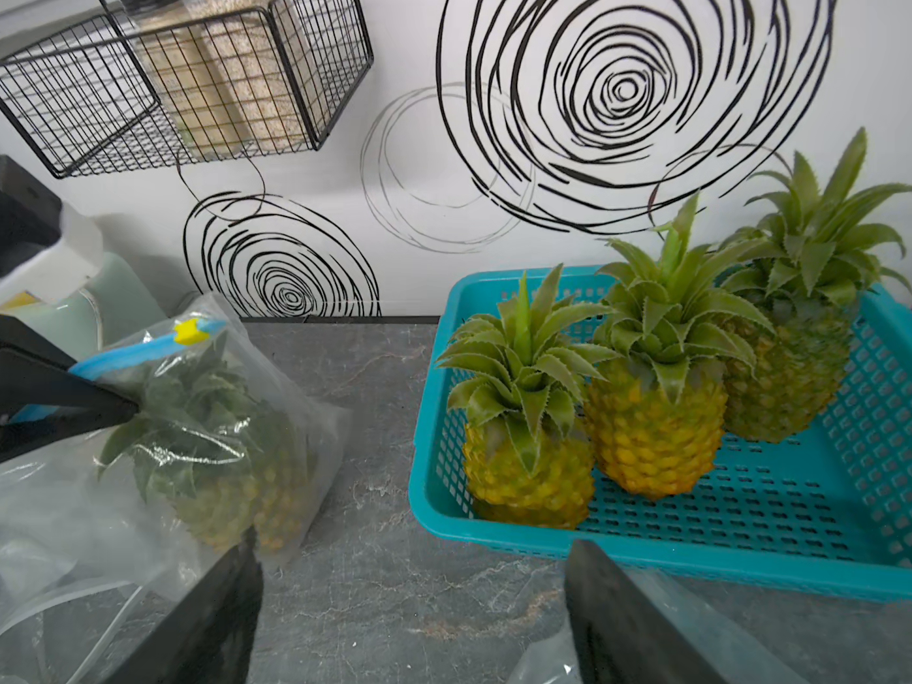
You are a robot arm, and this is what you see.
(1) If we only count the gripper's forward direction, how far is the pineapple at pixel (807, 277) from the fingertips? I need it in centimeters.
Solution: 19.3 centimeters along the approach axis.
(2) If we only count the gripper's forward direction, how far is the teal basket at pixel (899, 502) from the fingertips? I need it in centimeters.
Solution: Close to 15.3 centimeters.
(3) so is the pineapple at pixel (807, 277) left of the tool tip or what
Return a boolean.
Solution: false
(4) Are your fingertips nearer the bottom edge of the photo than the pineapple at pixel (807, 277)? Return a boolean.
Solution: True.
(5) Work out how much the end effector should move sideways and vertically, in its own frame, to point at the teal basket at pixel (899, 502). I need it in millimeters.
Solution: You'd move 329 millimeters to the right and 154 millimeters down.
